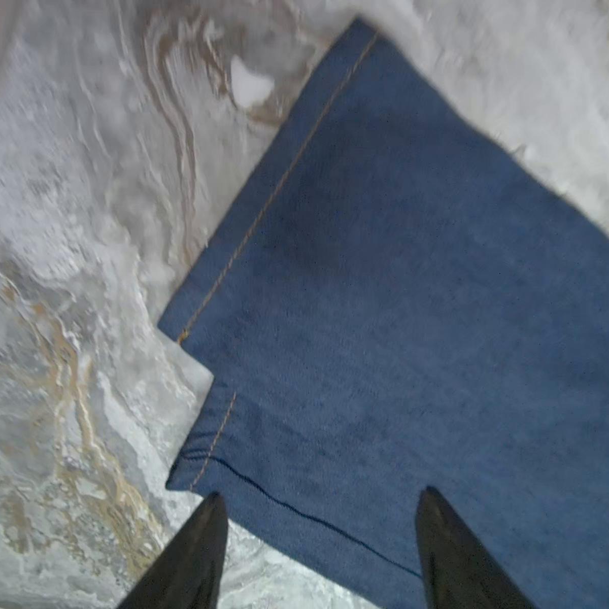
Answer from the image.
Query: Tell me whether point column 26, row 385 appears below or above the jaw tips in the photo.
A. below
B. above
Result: B
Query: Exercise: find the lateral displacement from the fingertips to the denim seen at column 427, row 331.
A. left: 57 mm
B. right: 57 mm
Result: B
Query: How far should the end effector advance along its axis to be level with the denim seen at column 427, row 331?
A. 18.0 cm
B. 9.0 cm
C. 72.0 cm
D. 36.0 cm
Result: B
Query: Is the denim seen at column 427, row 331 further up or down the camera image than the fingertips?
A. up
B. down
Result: A
